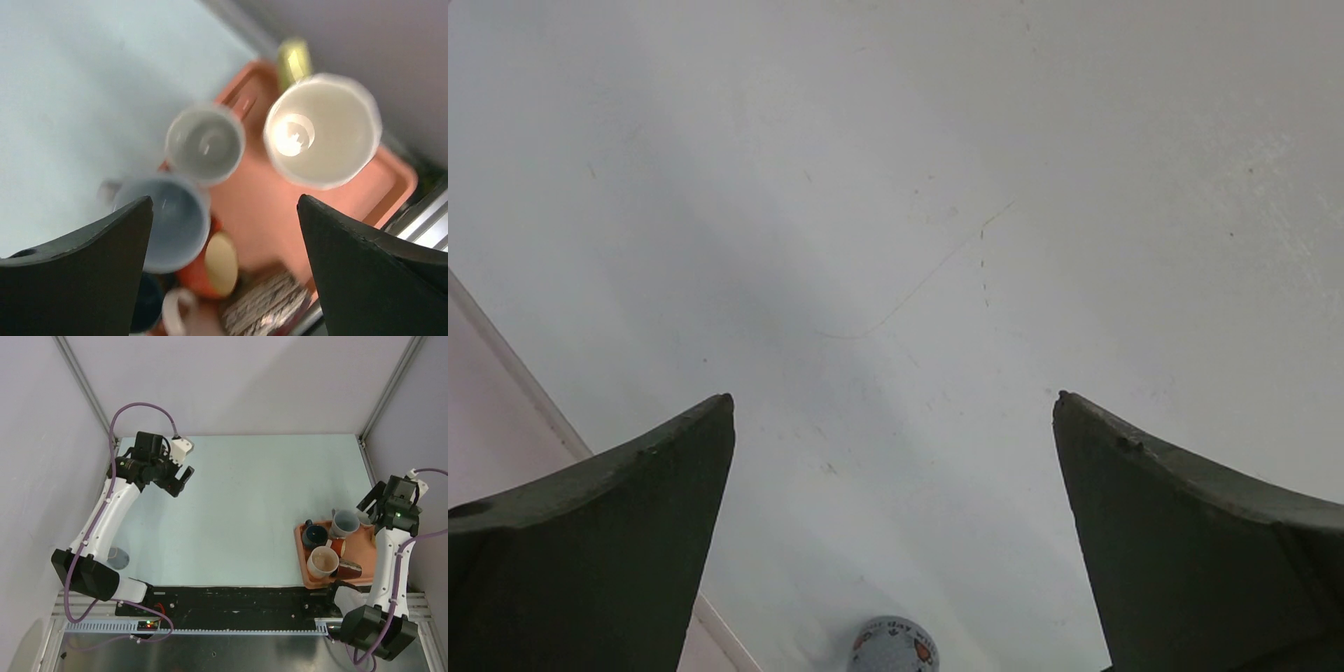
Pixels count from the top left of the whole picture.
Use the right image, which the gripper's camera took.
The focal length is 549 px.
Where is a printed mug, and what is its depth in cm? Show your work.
Pixel: (894, 647)
Edges: (853, 644), (934, 644)
Apparent size = 934 - 853 = 81 px
Physical size ≈ 6.2 cm
Distance from the camera = focal length · physical size / apparent size = 549 · 6.2 / 81 = 42.0 cm
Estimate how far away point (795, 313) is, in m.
0.399
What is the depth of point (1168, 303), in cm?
34.5
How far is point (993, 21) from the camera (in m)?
0.338
